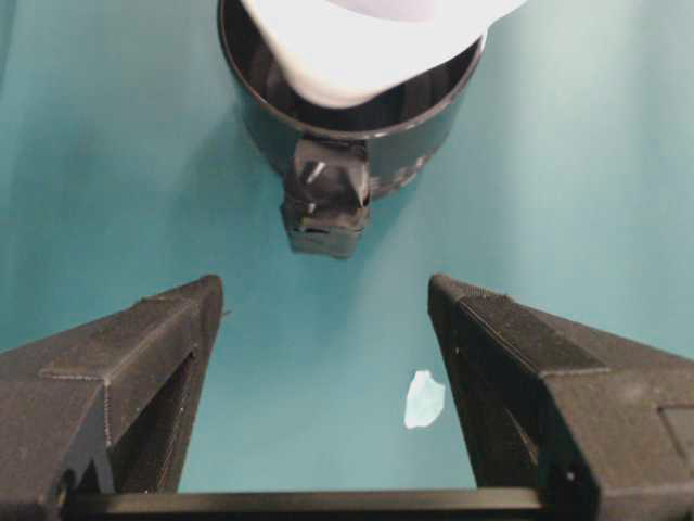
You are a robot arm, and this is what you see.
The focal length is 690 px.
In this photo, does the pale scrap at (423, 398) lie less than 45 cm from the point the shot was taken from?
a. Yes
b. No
a
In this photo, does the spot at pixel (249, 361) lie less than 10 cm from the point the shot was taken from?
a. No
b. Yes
a
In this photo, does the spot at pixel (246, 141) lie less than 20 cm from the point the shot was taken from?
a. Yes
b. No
b
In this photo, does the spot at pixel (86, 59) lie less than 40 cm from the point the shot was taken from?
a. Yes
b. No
a
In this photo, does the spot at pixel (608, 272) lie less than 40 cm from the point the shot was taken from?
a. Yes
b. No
a
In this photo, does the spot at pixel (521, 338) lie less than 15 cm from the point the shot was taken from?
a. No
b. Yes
b
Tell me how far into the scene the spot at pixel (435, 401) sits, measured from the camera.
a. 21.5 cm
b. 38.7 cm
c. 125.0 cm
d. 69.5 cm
a
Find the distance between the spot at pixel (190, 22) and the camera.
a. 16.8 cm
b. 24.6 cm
b
